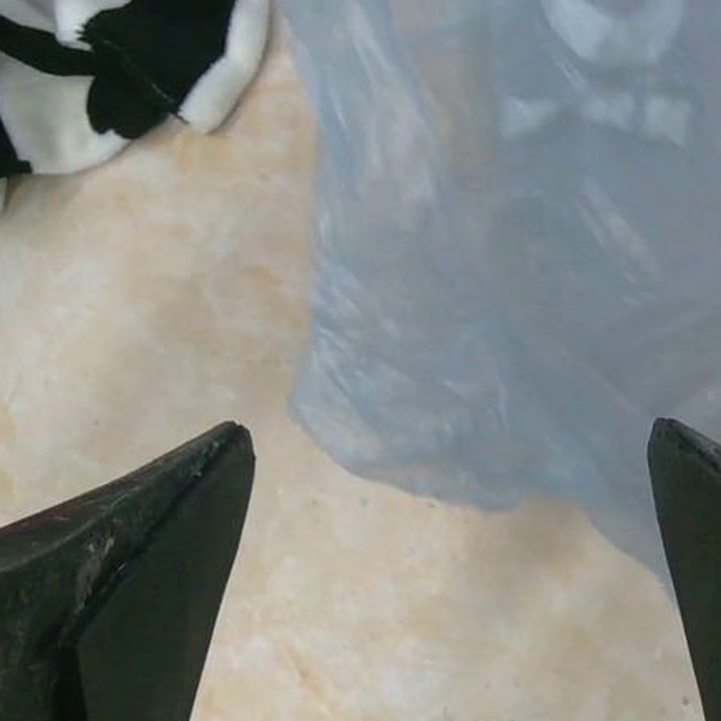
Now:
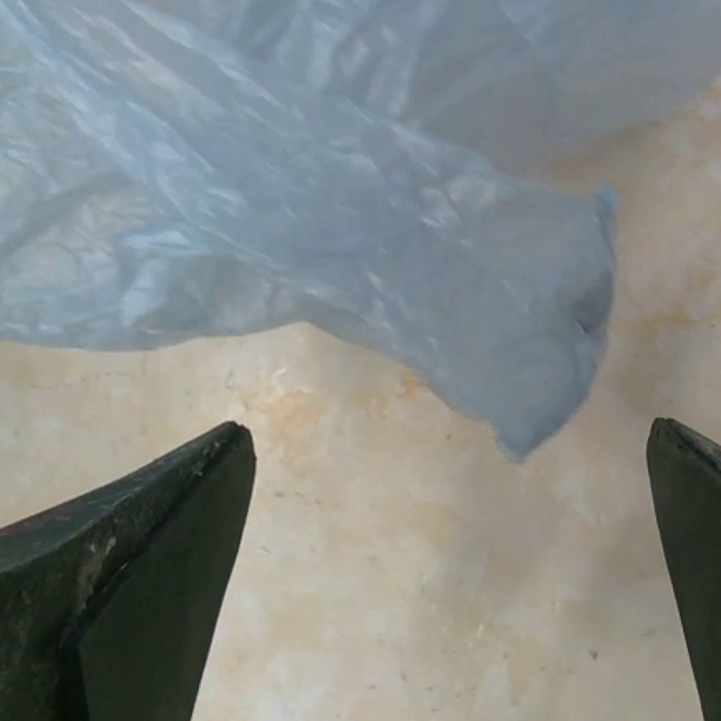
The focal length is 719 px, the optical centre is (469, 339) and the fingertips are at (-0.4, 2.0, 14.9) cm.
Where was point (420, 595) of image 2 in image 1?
[544, 621]
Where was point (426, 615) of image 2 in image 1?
[545, 637]
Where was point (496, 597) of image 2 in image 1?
[607, 634]
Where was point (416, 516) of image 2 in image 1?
[549, 551]
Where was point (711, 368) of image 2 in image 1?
out of view
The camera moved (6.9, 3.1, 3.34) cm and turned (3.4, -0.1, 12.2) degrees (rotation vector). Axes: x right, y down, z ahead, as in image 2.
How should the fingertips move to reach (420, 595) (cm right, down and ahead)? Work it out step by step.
Match in image 1: (544, 621)
Lens distortion: small
Without the rotation = (544, 621) rotated by (-3.4, 0.1, -12.2) degrees = (611, 648)
Shift in x = 611 - 420 = 191 px
Pixels from centre = 611 - 469 = 142 px
Depth = (focal length × move right - pixels from centre × move ahead) / shift = (719 × 6.9 - 142 × 3.34) / 191 = (4961.1 - 474.28) / 191 = 4486.82 / 191 = 23.5 cm
Right of the camera = (x - centre x) × depth / focal length = (420 - 469) × 23.5 / 719 = -1.6 cm
Down from the camera = (y - centre y) × depth / focal length = (595 - 339) × 23.5 / 719 = 8.4 cm
From the fingertips = (right, down, depth) - fingertips = (-1.6, 8.4, 23.5) - (-0.4, 2.0, 14.9) = (-1.2, 6.4, 8.6) cm
Between the fingers? no
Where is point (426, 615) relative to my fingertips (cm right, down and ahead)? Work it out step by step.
Match in image 1: (545, 637)
Lens distortion: small
Without the rotation = (545, 637) rotated by (-3.4, 0.1, -12.2) degrees = (616, 664)
Shift in x = 616 - 426 = 190 px
Pixels from centre = 616 - 469 = 147 px
Depth = (focal length × move right - pixels from centre × move ahead) / shift = (719 × 6.9 - 147 × 3.34) / 190 = (4961.1 - 490.98) / 190 = 4470.12 / 190 = 23.5 cm
Right of the camera = (x - centre x) × depth / focal length = (426 - 469) × 23.5 / 719 = -1.4 cm
Down from the camera = (y - centre y) × depth / focal length = (615 - 339) × 23.5 / 719 = 9.0 cm
From the fingertips = (right, down, depth) - fingertips = (-1.4, 9.0, 23.5) - (-0.4, 2.0, 14.9) = (-1.0, 7.0, 8.6) cm
Between the fingers? no
